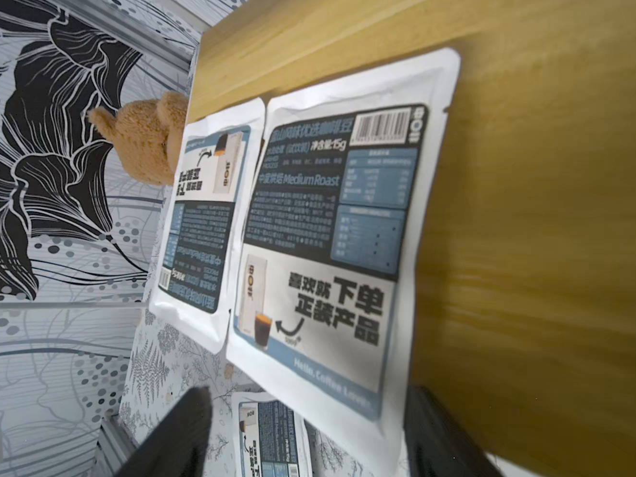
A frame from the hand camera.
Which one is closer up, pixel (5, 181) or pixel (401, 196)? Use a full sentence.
For pixel (5, 181) versus pixel (401, 196), closer to the camera is pixel (401, 196).
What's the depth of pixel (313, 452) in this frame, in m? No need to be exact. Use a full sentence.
The camera is separated from pixel (313, 452) by 0.32 metres.
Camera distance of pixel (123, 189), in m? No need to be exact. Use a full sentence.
In camera coordinates, pixel (123, 189) has a depth of 0.66 metres.
